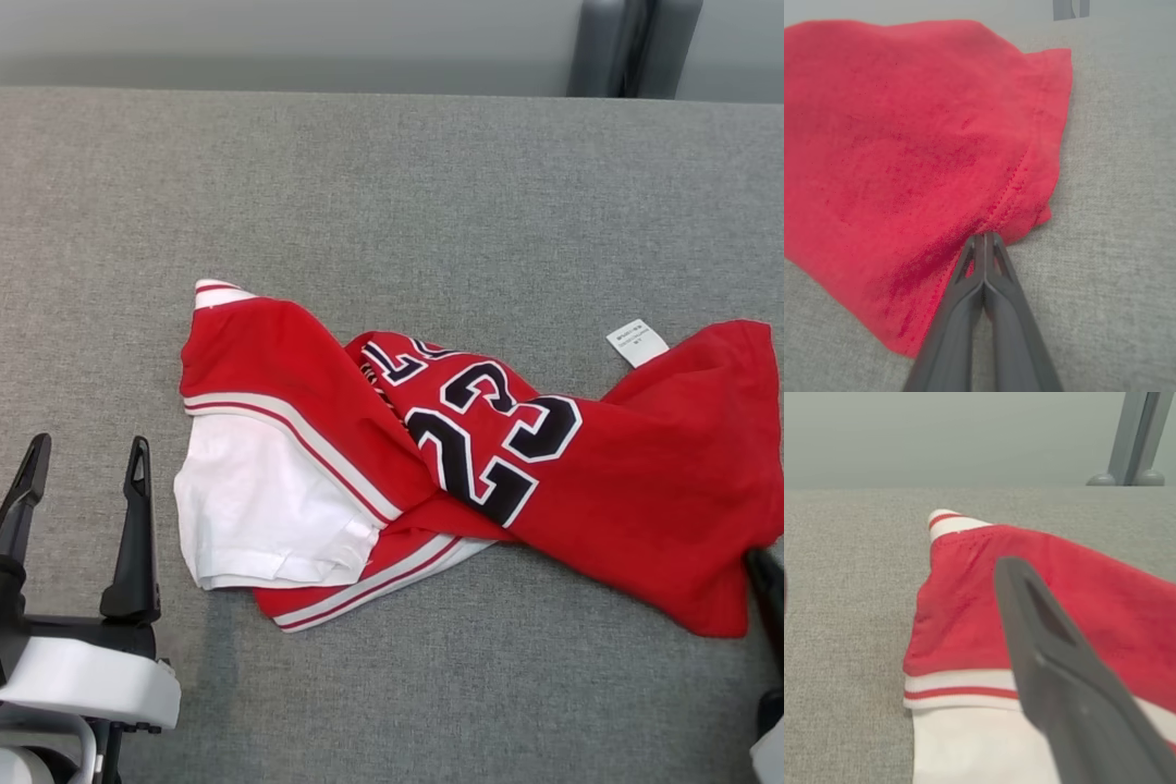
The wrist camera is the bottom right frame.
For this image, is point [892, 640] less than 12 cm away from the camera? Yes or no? No.
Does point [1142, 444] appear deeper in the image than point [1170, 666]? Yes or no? Yes.
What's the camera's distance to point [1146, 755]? Roughly 7.0 cm from the viewpoint.
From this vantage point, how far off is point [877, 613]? I'd say 28.8 cm.
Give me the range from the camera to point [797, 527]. Roughly 36.0 cm.
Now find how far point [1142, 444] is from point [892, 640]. About 59.8 cm apart.
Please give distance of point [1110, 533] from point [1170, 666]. They're about 18.5 cm apart.
